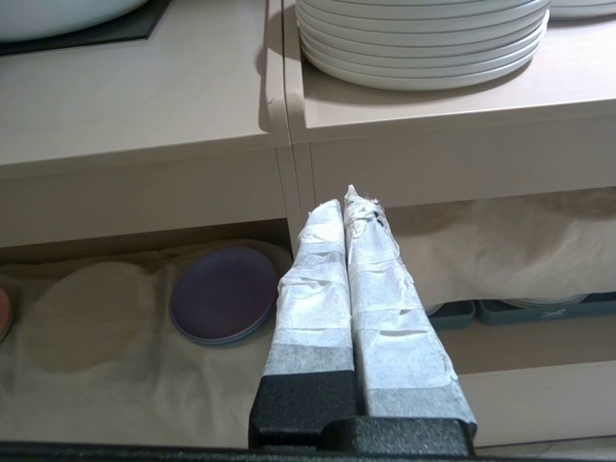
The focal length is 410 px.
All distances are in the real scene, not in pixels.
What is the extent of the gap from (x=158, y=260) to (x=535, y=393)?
0.760m

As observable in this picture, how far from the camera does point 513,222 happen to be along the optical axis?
0.612 meters

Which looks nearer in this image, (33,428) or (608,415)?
(33,428)

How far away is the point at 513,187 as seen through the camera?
410mm

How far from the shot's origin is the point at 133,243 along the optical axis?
2.814 ft

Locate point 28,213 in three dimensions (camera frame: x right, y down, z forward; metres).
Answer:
(-0.270, -0.017, 0.399)

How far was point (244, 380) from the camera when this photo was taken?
2.241 ft

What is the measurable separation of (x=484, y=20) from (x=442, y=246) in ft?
1.110

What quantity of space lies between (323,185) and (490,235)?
33.5 centimetres

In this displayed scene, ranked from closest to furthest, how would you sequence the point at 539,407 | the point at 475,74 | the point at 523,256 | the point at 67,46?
the point at 475,74
the point at 67,46
the point at 523,256
the point at 539,407

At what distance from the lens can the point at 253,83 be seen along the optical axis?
1.365 feet

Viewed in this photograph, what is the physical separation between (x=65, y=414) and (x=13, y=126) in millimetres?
531

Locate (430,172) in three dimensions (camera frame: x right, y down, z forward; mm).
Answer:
(116, -55, 390)

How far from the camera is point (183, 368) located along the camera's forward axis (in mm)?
683

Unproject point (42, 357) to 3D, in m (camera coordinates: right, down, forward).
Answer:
(-0.458, 0.219, 0.709)

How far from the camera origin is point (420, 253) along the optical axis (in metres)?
0.608

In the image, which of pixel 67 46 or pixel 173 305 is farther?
pixel 173 305

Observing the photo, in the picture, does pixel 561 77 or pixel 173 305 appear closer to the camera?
pixel 561 77

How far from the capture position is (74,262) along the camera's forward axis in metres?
0.867

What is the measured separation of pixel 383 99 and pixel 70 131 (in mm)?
289

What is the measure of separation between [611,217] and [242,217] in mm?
546

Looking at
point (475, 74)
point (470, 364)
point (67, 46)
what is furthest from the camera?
point (470, 364)

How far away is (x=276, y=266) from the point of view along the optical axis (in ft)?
2.438
